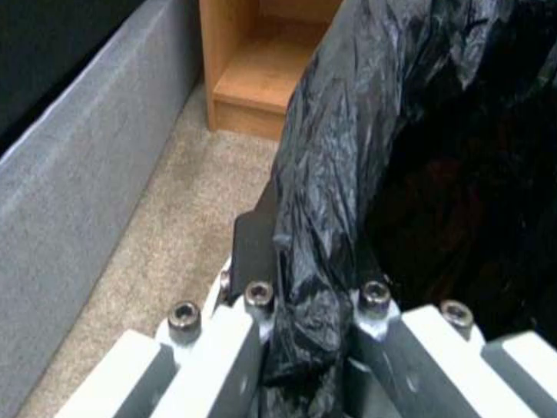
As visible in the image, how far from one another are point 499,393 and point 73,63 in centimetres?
53.6

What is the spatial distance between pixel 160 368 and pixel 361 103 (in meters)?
0.072

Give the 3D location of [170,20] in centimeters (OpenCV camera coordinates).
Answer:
(-19.5, -25.3, 66.0)

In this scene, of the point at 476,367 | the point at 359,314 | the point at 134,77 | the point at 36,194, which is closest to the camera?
the point at 476,367

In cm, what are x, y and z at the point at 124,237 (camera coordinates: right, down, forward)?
(-24.1, 3.4, 57.2)

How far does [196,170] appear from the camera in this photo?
26.56 inches

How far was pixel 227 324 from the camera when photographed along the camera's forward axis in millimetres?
85

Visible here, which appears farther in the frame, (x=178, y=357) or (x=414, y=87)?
(x=414, y=87)

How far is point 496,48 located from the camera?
146mm

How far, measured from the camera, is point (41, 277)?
40.9 cm

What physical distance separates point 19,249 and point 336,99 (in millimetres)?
395

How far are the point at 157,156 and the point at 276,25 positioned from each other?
1.294 feet

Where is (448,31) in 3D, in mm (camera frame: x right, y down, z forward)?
(56, -44, 128)

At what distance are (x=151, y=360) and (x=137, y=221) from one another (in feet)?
1.813

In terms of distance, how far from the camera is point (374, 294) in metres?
0.097

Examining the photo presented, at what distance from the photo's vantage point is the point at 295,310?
0.089 meters

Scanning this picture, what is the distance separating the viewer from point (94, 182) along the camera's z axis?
480 millimetres

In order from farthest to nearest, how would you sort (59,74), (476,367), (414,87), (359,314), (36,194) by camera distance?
(59,74), (36,194), (414,87), (359,314), (476,367)

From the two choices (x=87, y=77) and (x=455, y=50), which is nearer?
(x=455, y=50)

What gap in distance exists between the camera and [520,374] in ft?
0.247

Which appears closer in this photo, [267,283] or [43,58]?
[267,283]

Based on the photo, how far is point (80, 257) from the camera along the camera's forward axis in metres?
0.472

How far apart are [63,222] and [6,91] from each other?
4.81 inches
